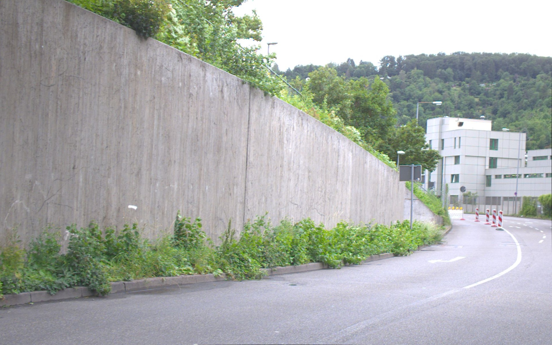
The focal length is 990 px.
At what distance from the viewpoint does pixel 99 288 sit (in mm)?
12242

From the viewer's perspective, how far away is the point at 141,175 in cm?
1588

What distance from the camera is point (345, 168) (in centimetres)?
2745

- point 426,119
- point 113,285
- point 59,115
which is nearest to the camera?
point 113,285

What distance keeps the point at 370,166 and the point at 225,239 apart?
520 inches

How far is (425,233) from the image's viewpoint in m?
35.5

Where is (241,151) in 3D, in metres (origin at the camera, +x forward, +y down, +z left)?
(19.40, -0.33, 0.65)

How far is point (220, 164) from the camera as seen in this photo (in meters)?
18.5

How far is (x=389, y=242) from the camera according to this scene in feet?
86.4

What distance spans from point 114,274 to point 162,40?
5161mm

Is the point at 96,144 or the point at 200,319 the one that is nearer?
the point at 200,319

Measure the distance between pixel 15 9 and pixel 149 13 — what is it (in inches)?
136

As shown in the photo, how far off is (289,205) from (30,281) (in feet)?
37.3

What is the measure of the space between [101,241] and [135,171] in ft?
11.1

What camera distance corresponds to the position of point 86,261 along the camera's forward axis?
12.4 meters

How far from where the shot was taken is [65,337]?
29.2 ft

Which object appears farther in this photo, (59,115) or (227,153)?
(227,153)

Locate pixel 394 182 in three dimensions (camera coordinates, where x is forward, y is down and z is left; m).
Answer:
(37.06, 0.51, -4.50)

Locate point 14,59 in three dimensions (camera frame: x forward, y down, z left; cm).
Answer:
(1290, -142, 340)

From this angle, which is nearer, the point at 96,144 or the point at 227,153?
the point at 96,144

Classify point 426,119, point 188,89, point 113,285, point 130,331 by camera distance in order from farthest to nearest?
point 426,119
point 188,89
point 113,285
point 130,331

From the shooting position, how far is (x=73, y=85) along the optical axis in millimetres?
14121

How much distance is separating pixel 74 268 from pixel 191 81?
560 cm
